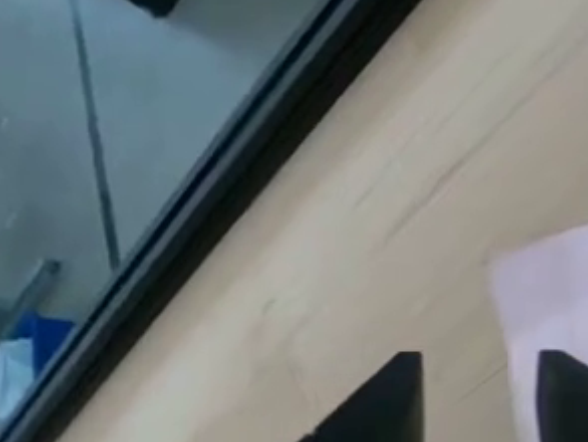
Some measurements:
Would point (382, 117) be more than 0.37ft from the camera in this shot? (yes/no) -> Yes.
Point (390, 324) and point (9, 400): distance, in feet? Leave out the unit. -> 7.4
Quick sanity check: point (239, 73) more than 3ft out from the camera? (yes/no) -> Yes.
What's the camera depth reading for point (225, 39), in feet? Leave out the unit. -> 7.0
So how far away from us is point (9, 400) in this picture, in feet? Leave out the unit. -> 7.2
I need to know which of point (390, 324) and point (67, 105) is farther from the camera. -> point (67, 105)
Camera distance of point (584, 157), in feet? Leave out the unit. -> 0.5
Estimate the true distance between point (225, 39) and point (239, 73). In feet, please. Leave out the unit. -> 0.6
